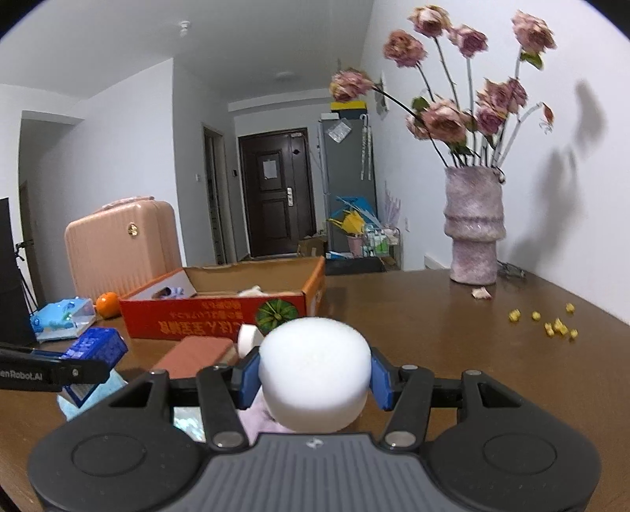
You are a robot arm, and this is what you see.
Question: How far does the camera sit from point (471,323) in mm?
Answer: Looks like 386 mm.

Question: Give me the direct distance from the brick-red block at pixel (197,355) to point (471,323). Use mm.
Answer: That's roughly 373 mm.

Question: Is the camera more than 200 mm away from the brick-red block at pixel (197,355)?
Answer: yes

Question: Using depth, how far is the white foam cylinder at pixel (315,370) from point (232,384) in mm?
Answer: I get 34 mm.

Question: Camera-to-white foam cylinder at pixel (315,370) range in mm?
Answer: The camera is 112 mm from the white foam cylinder at pixel (315,370).

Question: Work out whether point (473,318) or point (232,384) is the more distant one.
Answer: Point (473,318) sits farther back.

